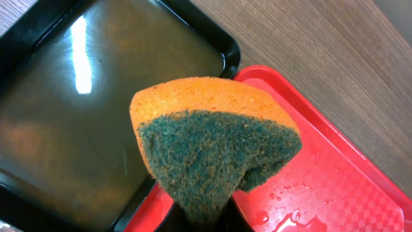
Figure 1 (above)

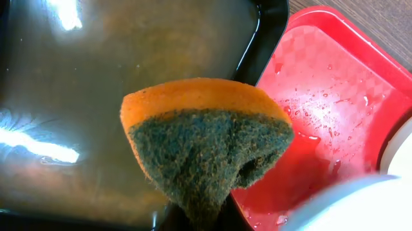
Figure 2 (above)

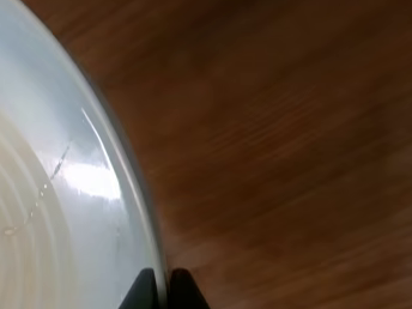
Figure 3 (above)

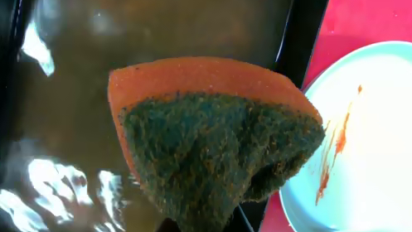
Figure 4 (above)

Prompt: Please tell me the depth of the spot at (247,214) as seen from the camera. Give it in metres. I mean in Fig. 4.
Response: 0.197

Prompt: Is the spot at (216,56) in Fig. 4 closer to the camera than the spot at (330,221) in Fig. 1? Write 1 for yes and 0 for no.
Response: 1

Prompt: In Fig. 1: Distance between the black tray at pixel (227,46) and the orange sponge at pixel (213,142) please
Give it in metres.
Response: 0.205

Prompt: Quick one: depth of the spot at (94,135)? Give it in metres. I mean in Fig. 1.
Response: 0.226

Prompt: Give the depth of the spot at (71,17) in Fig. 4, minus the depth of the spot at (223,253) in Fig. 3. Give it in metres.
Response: -0.098

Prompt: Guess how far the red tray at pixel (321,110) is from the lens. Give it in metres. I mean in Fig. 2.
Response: 0.238

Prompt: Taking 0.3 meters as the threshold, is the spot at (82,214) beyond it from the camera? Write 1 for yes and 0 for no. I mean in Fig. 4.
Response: 0

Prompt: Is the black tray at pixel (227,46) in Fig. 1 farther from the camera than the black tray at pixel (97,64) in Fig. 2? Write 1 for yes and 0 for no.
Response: 1

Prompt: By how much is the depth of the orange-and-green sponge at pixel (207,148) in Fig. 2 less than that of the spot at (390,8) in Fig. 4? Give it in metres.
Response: 0.152

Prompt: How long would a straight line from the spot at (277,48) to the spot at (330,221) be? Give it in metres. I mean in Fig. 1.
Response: 0.268

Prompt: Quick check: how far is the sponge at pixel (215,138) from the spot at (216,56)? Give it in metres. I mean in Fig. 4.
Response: 0.133

